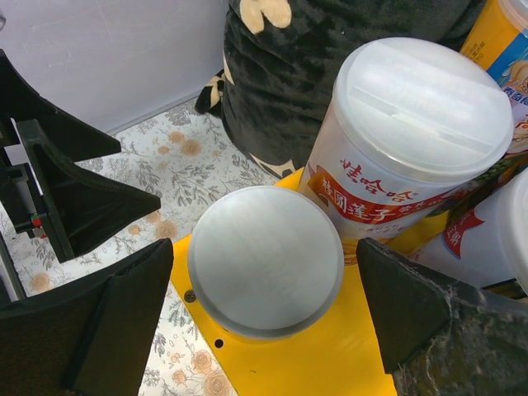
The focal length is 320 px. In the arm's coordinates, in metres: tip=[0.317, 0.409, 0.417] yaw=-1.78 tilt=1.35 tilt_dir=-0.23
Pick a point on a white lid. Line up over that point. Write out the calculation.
White lid: at (512, 212)
Going straight down, the gripper lands at: (265, 242)
Offset right in the picture: about 0.072 m
Offset up in the picture: about -0.009 m (as if seen from straight overhead; perspective puts the point's pixel above the landing spot)
Picture right, in the arm's axes = (cos(yaw), sin(yaw)) = (cos(-1.78), sin(-1.78)) = (-0.208, -0.978)
Picture up, in the arm's axes = (-sin(yaw), cos(yaw)) = (0.978, -0.208)
Move = offset right * picture right + offset up * picture up = 0.072 * (-0.208, -0.978) + (-0.009) * (0.978, -0.208) = (-0.024, -0.069) m
Goal = tip + move = (0.317, 0.409) + (-0.024, -0.069) = (0.293, 0.340) m
Distance to move = sqrt((-0.024)^2 + (-0.069)^2) = 0.073 m
Lined up before moving (within 0.02 m)? 0.073 >= 0.02, so no
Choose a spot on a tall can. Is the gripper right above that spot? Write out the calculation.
Tall can: at (418, 121)
Going straight down, the gripper lands at: (265, 242)
Offset right in the picture: about 0.048 m
Offset up in the picture: about 0.024 m
Picture right, in the arm's axes = (cos(yaw), sin(yaw)) = (cos(-1.78), sin(-1.78)) = (-0.208, -0.978)
Picture up, in the arm's axes = (-sin(yaw), cos(yaw)) = (0.978, -0.208)
Move = offset right * picture right + offset up * picture up = 0.048 * (-0.208, -0.978) + 0.024 * (0.978, -0.208) = (0.013, -0.052) m
Goal = tip + move = (0.317, 0.409) + (0.013, -0.052) = (0.330, 0.357) m
Distance to move = sqrt(0.013^2 + (-0.052)^2) = 0.054 m
Lined up (within 0.02 m)? 0.054 >= 0.02, so no
